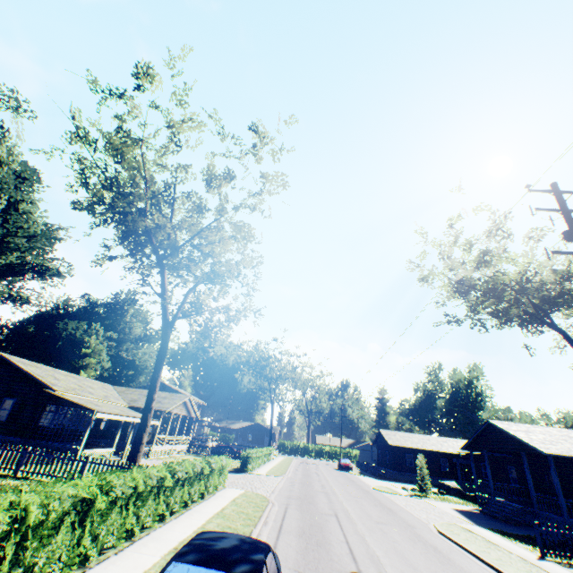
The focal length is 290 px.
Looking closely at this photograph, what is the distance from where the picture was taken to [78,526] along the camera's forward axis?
6.50m

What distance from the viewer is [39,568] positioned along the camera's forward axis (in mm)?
5488

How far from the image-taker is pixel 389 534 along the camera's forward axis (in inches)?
517

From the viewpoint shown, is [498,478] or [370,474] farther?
[370,474]

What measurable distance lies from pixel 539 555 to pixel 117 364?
77304 mm

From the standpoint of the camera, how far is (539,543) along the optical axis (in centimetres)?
1291

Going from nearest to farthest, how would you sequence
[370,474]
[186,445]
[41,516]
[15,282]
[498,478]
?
[41,516], [498,478], [186,445], [370,474], [15,282]

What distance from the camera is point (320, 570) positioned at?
8.45 m

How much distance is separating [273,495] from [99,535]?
13.9m

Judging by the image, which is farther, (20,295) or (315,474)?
(20,295)

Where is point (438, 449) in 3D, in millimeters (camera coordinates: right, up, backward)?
(22512, -24238, -42500)

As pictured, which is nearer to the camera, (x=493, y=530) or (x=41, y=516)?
(x=41, y=516)

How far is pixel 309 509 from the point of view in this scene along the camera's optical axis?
15.9 meters

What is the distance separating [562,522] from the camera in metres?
17.3

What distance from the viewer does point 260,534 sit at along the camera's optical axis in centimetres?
1089

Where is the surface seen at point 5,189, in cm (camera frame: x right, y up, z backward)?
(-3411, 1180, -3481)

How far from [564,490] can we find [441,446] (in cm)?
2311

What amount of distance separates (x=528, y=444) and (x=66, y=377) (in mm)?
38525

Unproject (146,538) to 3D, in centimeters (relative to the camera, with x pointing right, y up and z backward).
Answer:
(-432, -777, -883)

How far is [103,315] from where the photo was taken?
67.4 meters

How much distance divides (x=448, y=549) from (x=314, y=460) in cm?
5562

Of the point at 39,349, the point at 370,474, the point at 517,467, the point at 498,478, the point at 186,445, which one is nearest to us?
the point at 517,467

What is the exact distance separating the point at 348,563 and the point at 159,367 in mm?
13354
